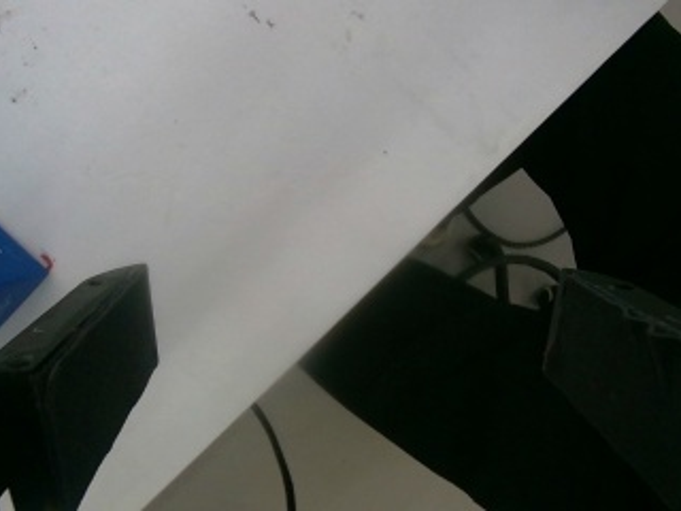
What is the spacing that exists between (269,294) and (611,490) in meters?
0.281

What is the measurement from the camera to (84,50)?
0.815 feet

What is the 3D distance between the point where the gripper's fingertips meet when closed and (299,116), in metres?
0.182

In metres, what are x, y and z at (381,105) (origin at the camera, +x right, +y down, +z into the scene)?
(0.024, -0.089, 0.277)

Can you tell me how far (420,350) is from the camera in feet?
1.342

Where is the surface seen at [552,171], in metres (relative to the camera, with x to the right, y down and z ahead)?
(0.188, -0.075, 0.427)

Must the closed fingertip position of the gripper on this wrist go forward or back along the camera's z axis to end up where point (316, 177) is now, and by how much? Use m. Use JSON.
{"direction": "forward", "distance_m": 0.162}

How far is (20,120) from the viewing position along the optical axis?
247mm

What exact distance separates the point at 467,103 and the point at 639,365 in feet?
0.778

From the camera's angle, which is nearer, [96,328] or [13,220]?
[96,328]

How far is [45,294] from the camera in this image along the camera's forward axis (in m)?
0.258

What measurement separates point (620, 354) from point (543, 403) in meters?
0.323

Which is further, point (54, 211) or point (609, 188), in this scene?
point (609, 188)

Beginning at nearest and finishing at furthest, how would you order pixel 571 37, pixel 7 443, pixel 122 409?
1. pixel 7 443
2. pixel 122 409
3. pixel 571 37

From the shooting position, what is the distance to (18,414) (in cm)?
5.9

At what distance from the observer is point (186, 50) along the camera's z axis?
25.7cm

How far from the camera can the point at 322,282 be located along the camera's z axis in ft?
0.926

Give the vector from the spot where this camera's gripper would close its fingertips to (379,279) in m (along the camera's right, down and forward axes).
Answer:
(0.023, 0.007, 0.173)

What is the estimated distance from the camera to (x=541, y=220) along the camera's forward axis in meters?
0.931

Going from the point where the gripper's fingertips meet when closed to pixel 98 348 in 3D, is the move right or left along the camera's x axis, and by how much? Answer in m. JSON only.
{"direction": "left", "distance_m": 0.041}

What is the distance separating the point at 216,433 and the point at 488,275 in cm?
73.0

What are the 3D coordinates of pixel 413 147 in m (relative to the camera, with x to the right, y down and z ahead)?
(0.044, -0.065, 0.283)

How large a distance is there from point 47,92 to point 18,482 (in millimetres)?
254

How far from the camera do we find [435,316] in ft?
1.383

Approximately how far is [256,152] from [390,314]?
0.697 feet

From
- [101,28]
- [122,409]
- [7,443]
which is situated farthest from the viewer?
[101,28]
